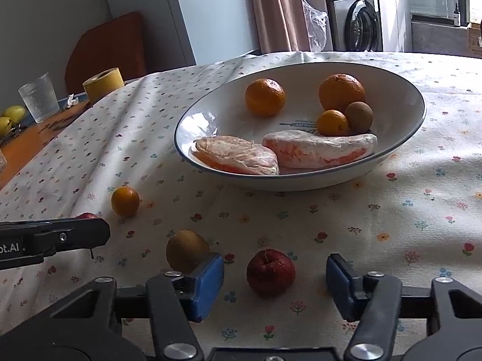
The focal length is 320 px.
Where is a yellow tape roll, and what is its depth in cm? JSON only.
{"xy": [107, 80], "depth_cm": 52.9}
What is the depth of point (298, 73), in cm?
33.4
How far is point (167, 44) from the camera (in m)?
1.04
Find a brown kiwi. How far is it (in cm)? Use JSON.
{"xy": [358, 113], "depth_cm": 25.3}
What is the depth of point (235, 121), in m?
0.31
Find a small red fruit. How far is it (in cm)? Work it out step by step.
Location: (270, 270)
Opposite edges: (253, 289), (287, 256)
Apparent span = √((287 - 253)² + (289 - 256)²) = 47 px
Physical span ≈ 2.5 cm
Depth = focal length · physical span / apparent span = 320 · 2.5 / 47 = 17.0 cm
